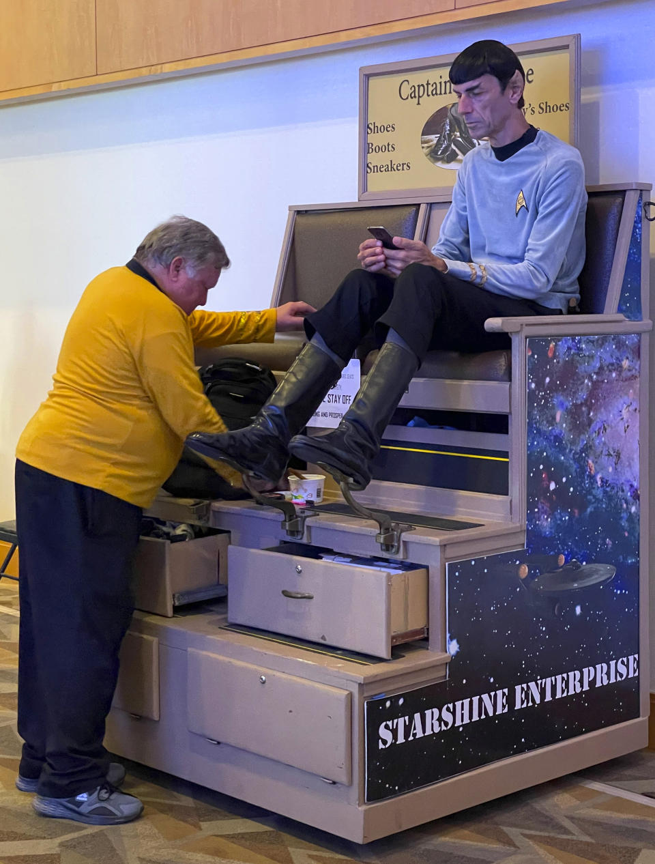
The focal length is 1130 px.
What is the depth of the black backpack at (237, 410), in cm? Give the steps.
Endpoints: (239, 359), (203, 500)
Physical size ~ 37.5 cm
Size in the image = sqrt((239 - 203)**2 + (500 - 359)**2) = 146 px
Distance from the camera = focal length * physical size / size in the image = 1130 * 37.5 / 146 = 290.2 cm
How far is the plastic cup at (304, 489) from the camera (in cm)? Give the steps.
Endpoints: (289, 489), (324, 489)
Physical size ~ 8.5 cm
Size in the image = 324 - 289 = 35 px
Distance from the camera = focal length * physical size / size in the image = 1130 * 8.5 / 35 = 274.4 cm
